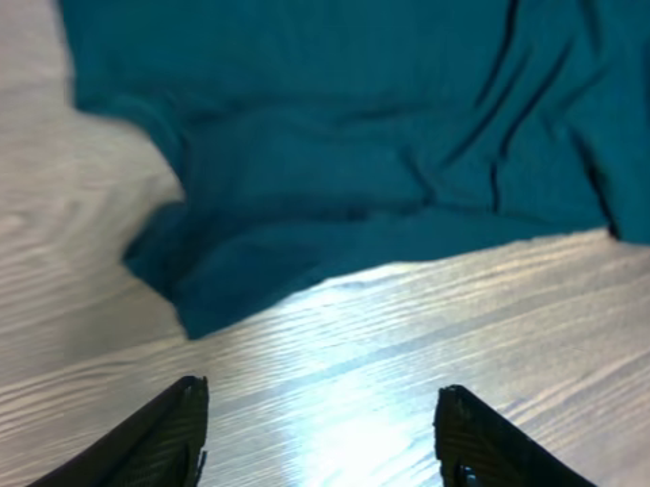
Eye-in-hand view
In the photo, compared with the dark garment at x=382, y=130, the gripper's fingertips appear lower.
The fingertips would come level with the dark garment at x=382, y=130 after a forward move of 296 mm.
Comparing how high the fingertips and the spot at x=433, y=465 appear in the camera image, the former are higher.
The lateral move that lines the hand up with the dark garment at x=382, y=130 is 47 mm to the right.
